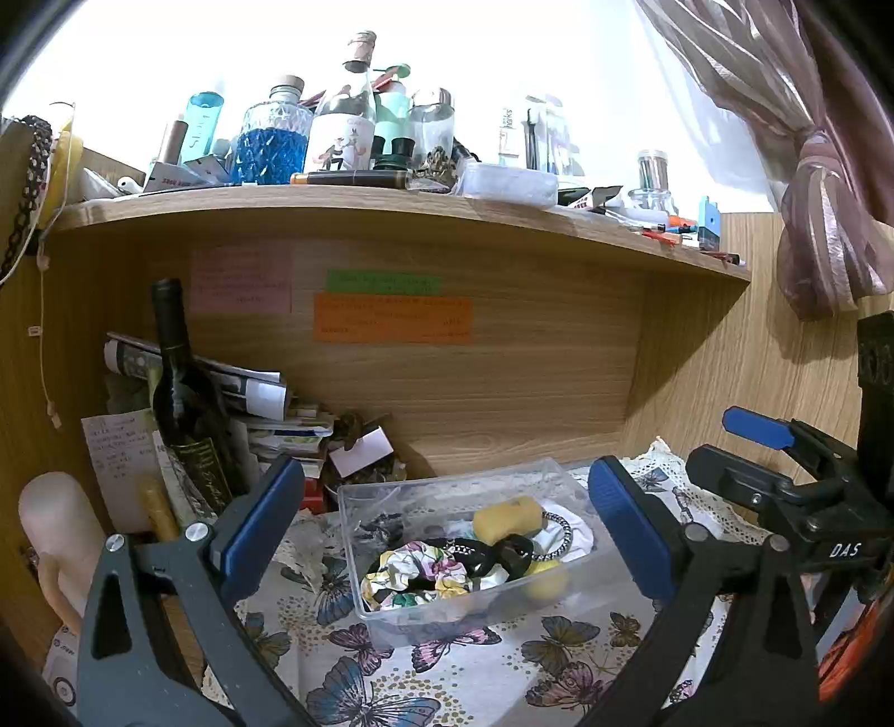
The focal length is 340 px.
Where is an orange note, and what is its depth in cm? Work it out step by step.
Pixel: (342, 319)
Edge pixels: (314, 317), (472, 321)
Size in pixels = sqrt((472 - 314)**2 + (321 - 317)**2) = 158 px
True size ~ 20.8 cm
Depth = focal length * true size / size in pixels = 340 * 20.8 / 158 = 44.8 cm
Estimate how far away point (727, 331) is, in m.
0.358
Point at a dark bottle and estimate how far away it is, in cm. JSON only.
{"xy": [188, 405], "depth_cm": 22.2}
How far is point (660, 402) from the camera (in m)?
0.489
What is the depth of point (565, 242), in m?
0.278
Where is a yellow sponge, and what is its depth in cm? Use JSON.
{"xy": [519, 516], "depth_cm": 29.6}
